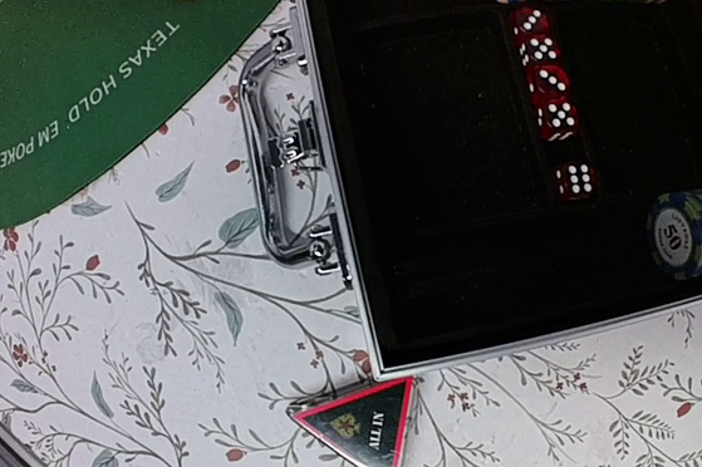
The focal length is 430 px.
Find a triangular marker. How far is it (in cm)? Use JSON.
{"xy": [359, 423], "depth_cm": 19.2}
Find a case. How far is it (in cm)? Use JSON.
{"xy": [457, 245], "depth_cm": 18.1}
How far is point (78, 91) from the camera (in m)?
0.19
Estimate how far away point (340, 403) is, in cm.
19.1
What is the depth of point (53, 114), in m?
0.20
